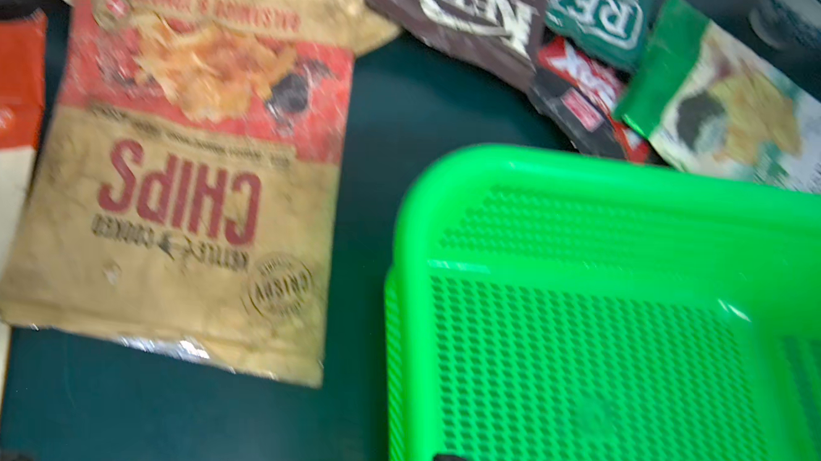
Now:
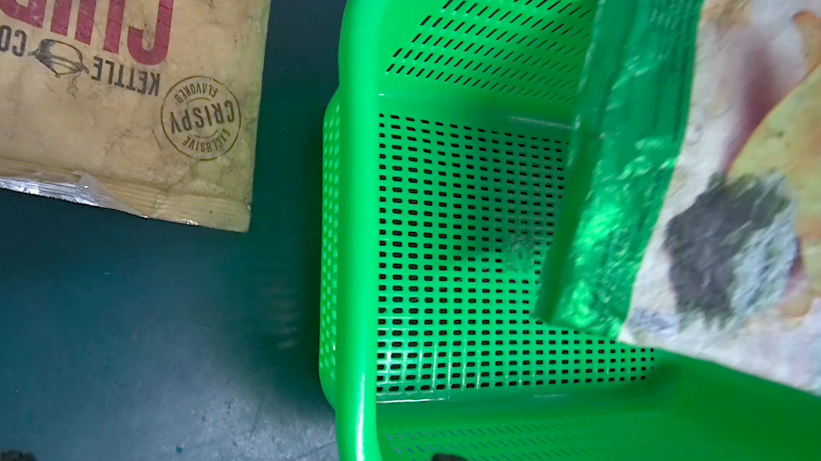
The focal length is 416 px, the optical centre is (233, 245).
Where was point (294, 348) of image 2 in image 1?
out of view
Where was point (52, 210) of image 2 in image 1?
[161, 366]
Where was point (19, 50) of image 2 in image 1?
[148, 242]
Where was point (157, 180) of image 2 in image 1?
[244, 339]
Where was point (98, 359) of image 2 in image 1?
out of view
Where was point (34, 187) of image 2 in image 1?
[149, 345]
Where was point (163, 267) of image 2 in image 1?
[246, 415]
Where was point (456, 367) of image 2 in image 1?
out of view
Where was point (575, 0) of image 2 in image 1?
[604, 200]
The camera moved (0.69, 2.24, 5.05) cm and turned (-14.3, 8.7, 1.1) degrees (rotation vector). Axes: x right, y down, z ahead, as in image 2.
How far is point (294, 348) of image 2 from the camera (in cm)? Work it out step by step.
Same point in image 1: out of view, so can't triangulate
Depth ≈ 24.7 cm
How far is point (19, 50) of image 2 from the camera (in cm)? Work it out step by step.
Same point in image 1: (148, 242)
Lens distortion: small, but non-square pixels can throw off triangulation
Depth ≈ 20.2 cm
